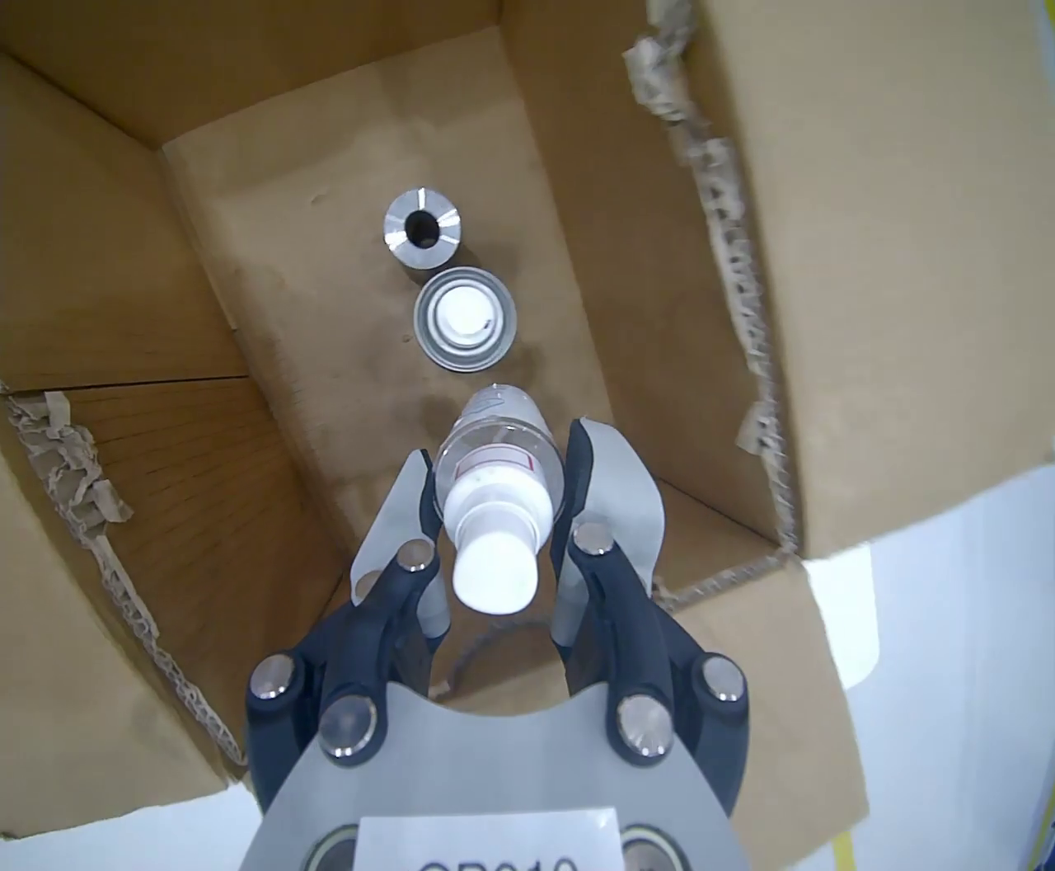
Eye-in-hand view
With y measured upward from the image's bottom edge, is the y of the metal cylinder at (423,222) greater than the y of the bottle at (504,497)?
Yes.
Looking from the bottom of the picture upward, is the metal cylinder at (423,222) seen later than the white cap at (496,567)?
Yes.
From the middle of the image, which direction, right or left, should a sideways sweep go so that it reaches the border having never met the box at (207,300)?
Right.
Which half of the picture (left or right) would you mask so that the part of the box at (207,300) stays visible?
Right.
